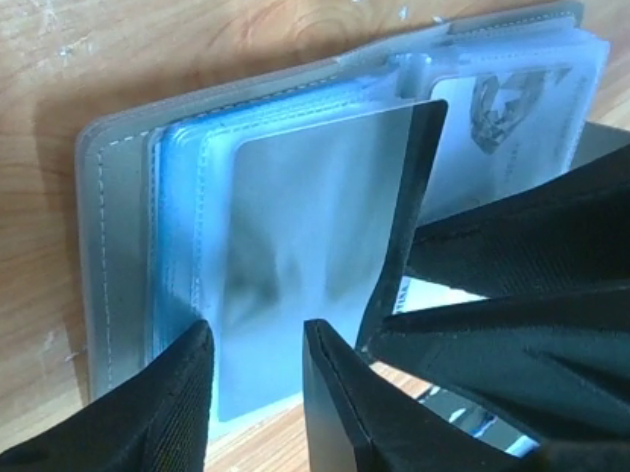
**From the camera, how far is the spot at pixel [588, 201]? I need it in inches. Roughly is fine. Just the number.**
6

**closer to camera: the spot at pixel [319, 66] or the spot at pixel [349, 313]?**
spot at pixel [319, 66]

**Could you check which is nearer to the camera, the spot at pixel [148, 132] or the spot at pixel [448, 442]?**
spot at pixel [448, 442]

**distance from camera to the spot at pixel [515, 225]? I need it in inches. Roughly is fine. Just the number.**
6

